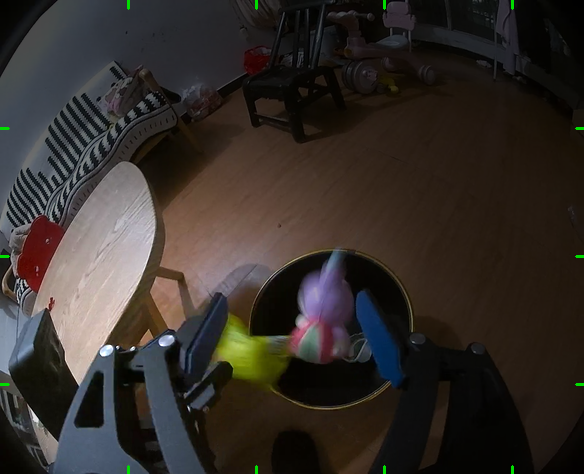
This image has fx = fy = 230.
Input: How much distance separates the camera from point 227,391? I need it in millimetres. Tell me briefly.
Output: Around 518 mm.
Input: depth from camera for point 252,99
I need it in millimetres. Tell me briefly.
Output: About 1016 mm from the camera.
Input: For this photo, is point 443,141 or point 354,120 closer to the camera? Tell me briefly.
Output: Looks like point 443,141.
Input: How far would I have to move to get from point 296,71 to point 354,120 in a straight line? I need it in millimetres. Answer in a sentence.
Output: The distance is about 385 mm.
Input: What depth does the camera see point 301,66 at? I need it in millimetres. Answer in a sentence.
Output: It's about 873 mm away.
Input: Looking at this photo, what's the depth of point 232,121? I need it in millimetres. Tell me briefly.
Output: 1301 mm or so.
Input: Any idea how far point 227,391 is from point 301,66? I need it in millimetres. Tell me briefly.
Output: Roughly 1372 mm.
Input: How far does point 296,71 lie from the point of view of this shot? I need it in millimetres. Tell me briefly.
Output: Roughly 862 mm from the viewpoint.
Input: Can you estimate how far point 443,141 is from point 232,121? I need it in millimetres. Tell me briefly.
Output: Somewhere around 1240 mm.
